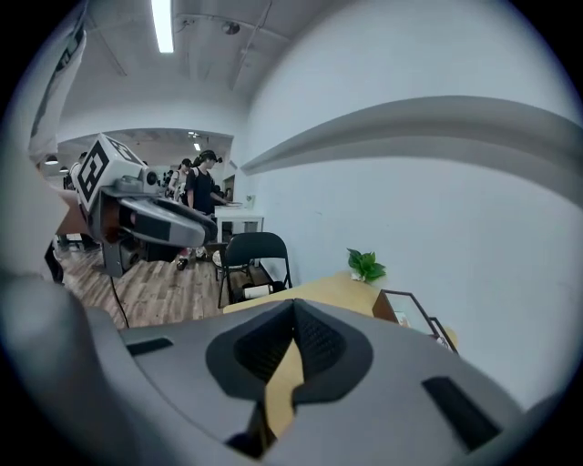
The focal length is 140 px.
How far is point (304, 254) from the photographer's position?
1093 mm

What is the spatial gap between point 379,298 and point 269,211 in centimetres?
152.1

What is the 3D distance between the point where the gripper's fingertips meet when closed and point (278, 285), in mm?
974

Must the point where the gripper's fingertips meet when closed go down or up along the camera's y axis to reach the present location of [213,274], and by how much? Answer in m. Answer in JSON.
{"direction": "down", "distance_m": 0.501}

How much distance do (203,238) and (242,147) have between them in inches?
125.13

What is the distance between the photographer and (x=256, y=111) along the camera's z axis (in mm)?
1802

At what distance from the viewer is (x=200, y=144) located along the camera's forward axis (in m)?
3.59

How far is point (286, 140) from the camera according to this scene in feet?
3.17

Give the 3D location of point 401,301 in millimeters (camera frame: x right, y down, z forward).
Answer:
(372, 236, 382)

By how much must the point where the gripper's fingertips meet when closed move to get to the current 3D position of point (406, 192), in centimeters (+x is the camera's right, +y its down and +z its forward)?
(47.0, -22.7, 35.8)

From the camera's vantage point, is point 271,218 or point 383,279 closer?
point 383,279

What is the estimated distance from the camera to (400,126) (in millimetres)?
427

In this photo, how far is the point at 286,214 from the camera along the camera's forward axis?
1.33 m

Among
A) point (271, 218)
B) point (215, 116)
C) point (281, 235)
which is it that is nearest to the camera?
point (281, 235)

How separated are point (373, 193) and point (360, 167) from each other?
0.17 metres

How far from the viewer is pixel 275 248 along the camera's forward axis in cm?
104.1

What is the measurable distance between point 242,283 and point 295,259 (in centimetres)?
82.8

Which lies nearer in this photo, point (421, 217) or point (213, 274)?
point (421, 217)

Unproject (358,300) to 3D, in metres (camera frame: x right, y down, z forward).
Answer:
(0.259, 0.271, 0.499)

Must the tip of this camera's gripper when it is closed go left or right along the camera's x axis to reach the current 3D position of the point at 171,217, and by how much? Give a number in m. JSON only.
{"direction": "left", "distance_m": 0.111}

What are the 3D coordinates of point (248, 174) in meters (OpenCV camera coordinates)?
(-0.980, -1.266, 2.677)

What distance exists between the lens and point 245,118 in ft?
7.86

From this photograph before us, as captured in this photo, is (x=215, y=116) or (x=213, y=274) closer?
(x=213, y=274)

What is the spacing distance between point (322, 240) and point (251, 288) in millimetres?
584

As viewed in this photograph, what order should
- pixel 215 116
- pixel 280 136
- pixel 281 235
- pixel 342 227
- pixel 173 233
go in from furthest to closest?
pixel 215 116 → pixel 281 235 → pixel 280 136 → pixel 342 227 → pixel 173 233

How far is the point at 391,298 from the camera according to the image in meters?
0.40

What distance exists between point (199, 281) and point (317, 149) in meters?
1.94
